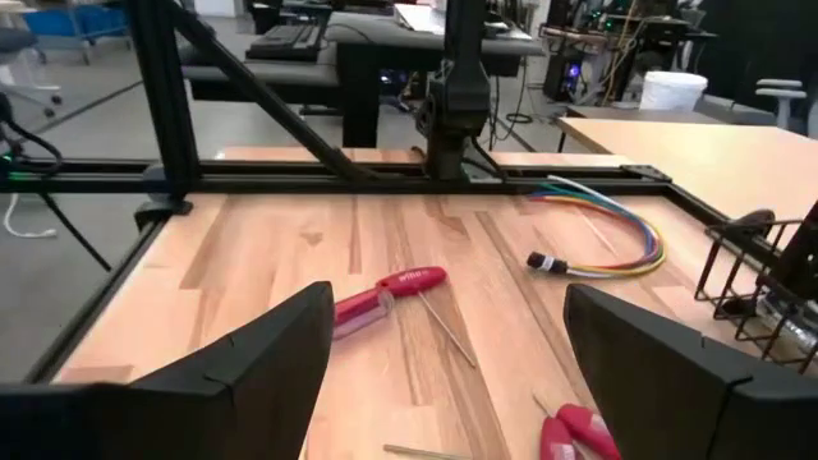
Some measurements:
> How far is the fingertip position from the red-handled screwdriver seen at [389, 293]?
280 millimeters in a straight line.
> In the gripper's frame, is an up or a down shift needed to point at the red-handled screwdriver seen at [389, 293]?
Move the gripper down.
